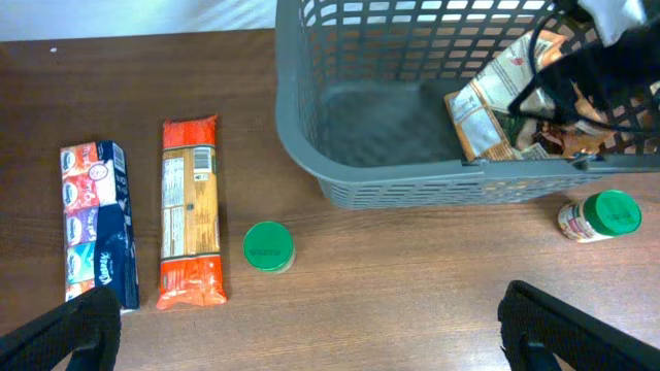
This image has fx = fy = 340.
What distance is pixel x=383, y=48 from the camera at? 51.8 centimeters
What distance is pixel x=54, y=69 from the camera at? 62.2 centimeters
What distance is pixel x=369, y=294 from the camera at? 51.2 centimeters
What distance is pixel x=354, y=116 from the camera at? 57.5 centimeters
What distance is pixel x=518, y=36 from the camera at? 50.6 centimeters
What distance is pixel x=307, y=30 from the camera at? 43.2 centimeters
